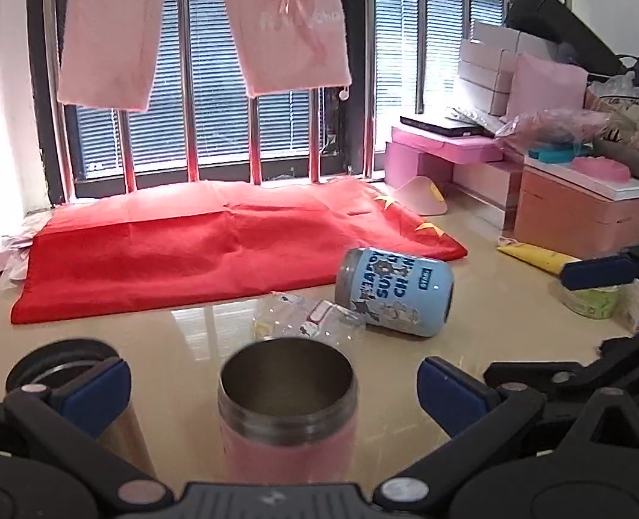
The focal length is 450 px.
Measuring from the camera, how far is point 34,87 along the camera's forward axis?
2.489 ft

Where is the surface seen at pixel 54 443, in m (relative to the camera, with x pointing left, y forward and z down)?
(0.047, 0.066, 0.034)

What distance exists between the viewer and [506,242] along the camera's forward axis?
692 millimetres

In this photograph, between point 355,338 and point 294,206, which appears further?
point 294,206

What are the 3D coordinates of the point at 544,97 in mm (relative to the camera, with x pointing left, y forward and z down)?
(-457, 774, -316)

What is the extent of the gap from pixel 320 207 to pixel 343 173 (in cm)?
33.4

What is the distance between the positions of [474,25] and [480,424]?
1066 mm

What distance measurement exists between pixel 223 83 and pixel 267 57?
15.0cm

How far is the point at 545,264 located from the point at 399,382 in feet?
1.144

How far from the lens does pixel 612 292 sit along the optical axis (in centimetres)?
48.2

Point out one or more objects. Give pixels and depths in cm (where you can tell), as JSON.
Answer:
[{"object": "worktop", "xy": [181, 330], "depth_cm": 48.0}, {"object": "clear cup", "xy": [311, 321]}, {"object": "blue cup", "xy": [395, 291], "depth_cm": 44.3}]

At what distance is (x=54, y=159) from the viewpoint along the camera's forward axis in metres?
0.830

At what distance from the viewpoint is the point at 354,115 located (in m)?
1.007

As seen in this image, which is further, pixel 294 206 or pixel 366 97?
pixel 366 97

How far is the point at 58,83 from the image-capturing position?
2.266ft

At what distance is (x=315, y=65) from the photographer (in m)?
0.772

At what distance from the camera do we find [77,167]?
865 mm

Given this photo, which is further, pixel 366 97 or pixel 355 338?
pixel 366 97
